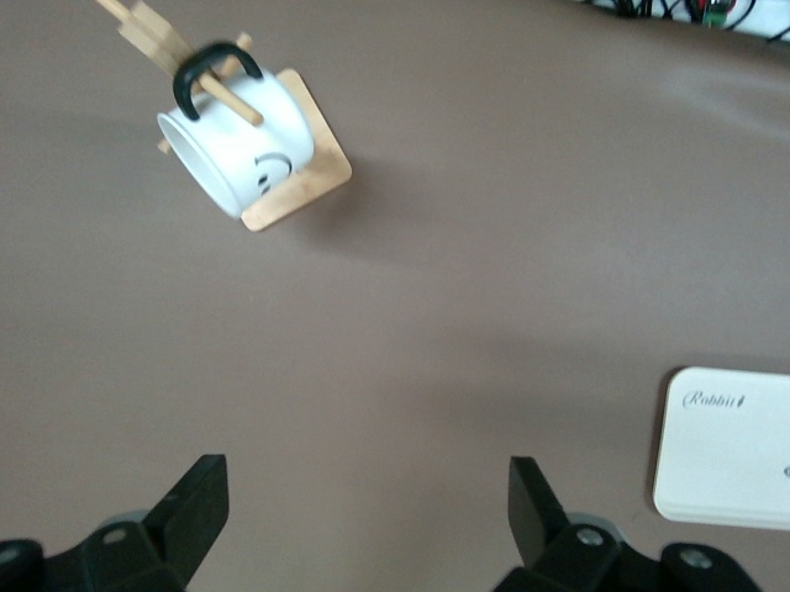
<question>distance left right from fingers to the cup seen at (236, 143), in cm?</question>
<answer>Probably 11.0cm left.</answer>
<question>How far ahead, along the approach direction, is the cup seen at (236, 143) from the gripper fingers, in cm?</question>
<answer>Estimated 20.2cm.</answer>
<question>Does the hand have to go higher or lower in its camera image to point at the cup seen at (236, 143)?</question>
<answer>It's up.</answer>
